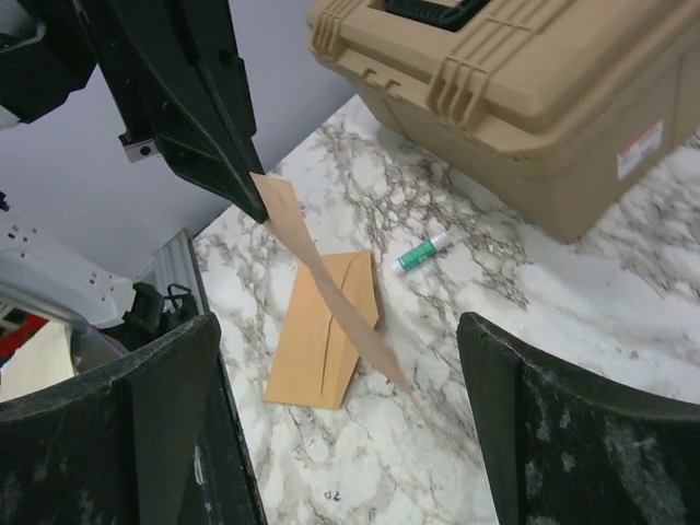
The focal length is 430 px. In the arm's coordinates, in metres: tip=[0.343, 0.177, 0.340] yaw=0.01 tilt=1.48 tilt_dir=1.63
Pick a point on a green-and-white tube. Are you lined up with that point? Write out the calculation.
Green-and-white tube: pixel (441, 241)
Spot straight below the gripper: (523, 466)
Offset right in the image ≈ -0.040 m
Offset up in the image ≈ 0.264 m
Image right, in the arm's axes = (cos(yaw), sin(yaw)) = (cos(0.01), sin(0.01)) = (1.000, 0.010)
Image up, in the arm's axes = (-sin(yaw), cos(yaw)) = (-0.010, 1.000)
Move = offset right · image right + offset up · image up = -0.040 · (1.000, 0.010) + 0.264 · (-0.010, 1.000) = (-0.043, 0.264) m
Goal = tip + move = (0.343, 0.177) + (-0.043, 0.264) = (0.300, 0.441) m
Distance to move = √((-0.043)² + 0.264²) = 0.267 m
Lined up (within 0.02 m)? 0.267 ≥ 0.02, so no
